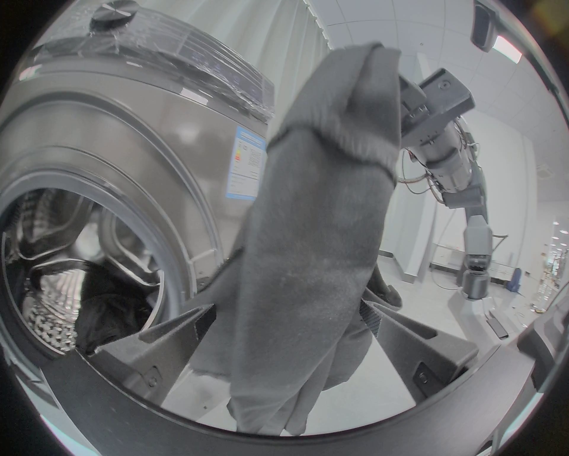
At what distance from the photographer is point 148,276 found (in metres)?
0.365

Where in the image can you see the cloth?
[308,237]

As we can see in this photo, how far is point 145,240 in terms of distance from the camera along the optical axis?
13.7cm

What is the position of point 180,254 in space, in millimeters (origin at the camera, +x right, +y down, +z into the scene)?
(-138, 36, 180)

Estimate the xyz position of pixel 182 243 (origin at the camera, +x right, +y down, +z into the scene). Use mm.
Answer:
(-133, 21, 180)

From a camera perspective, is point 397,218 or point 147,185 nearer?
point 147,185

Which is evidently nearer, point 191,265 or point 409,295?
point 191,265

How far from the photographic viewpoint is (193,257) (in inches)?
7.74

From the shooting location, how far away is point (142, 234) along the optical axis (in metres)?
0.134

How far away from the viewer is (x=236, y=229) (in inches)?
9.59

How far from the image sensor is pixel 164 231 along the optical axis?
157 millimetres

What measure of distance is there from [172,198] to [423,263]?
6.621 feet

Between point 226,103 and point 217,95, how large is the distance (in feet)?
0.054

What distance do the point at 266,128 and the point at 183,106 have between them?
0.148 meters

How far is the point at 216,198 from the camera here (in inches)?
7.92

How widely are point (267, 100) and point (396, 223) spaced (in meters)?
2.493

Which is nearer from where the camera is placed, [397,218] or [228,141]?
[228,141]

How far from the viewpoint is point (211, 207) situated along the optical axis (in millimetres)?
198
